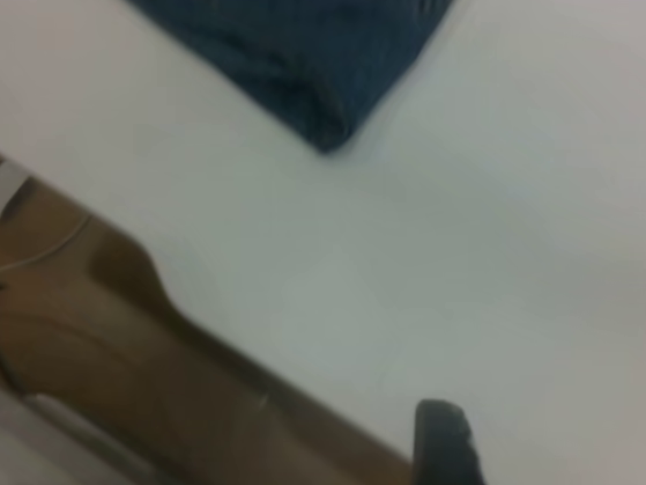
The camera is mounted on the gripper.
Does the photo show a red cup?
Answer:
No
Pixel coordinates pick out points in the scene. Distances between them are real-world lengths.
What's the as-the-crow-flies distance from the point at (603, 347) to the point at (332, 153)?
Answer:
19.9cm
Point to the pants, then give the depth in centimetres.
Answer:
(311, 58), 45.3cm
